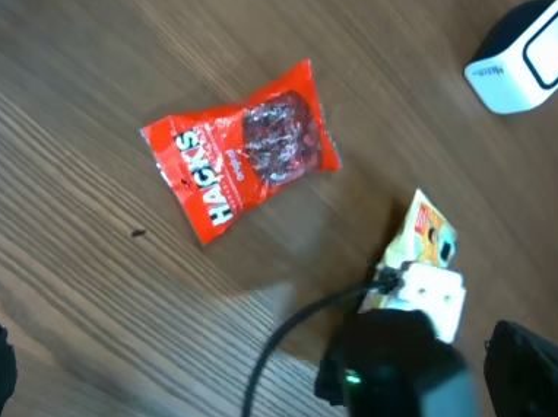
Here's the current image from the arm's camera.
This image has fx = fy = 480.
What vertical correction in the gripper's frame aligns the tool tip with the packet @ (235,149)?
Down by 0.084 m.
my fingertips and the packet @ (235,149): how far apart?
0.321 m.
